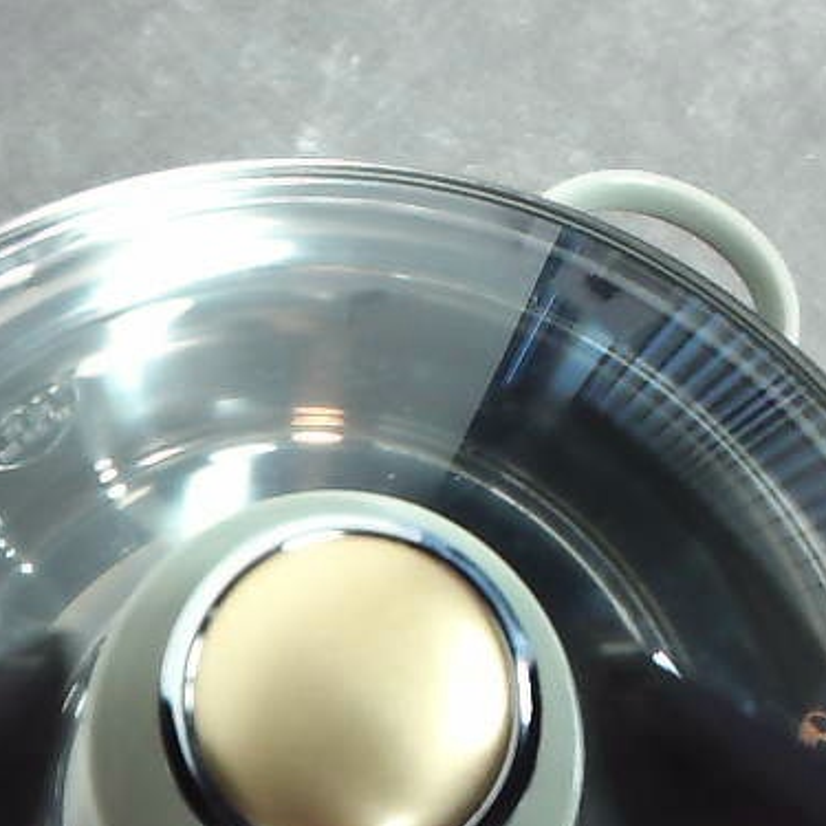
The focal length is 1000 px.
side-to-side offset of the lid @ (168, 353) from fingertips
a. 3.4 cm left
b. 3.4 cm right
a.
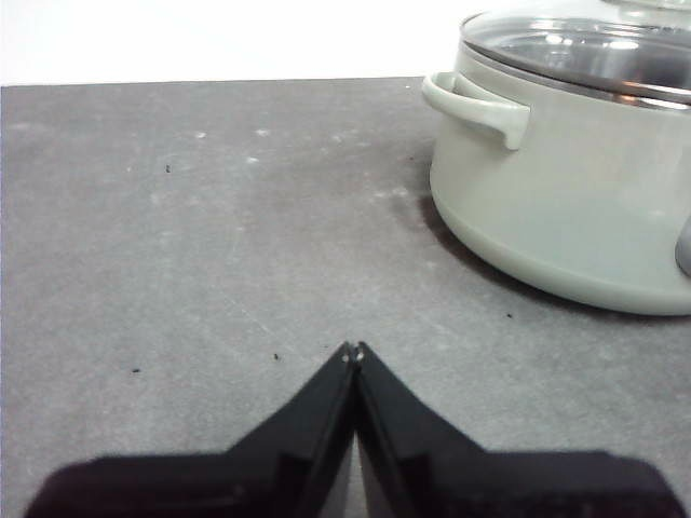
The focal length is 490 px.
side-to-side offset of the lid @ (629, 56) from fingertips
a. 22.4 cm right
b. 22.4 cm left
a.
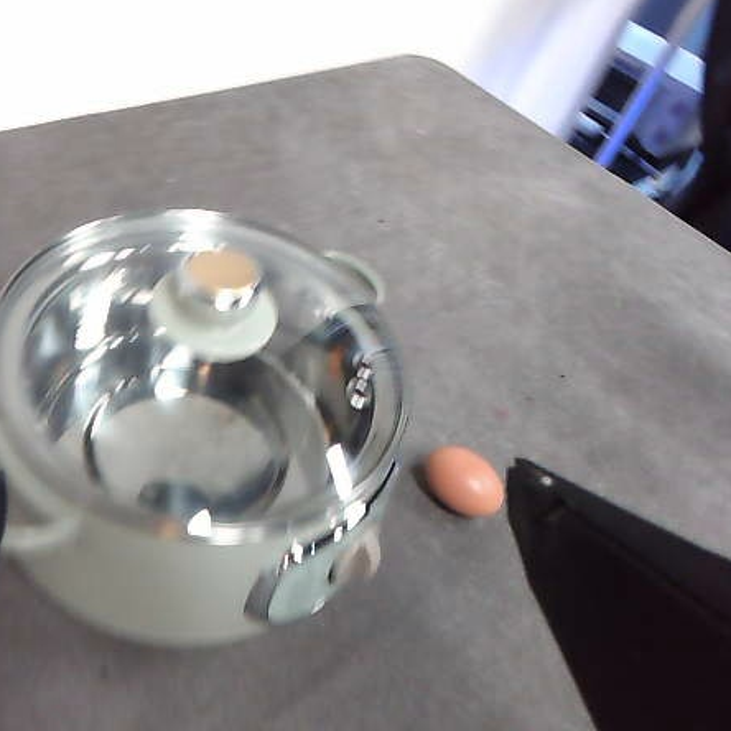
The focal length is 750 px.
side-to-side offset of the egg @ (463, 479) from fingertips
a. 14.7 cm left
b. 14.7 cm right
b.
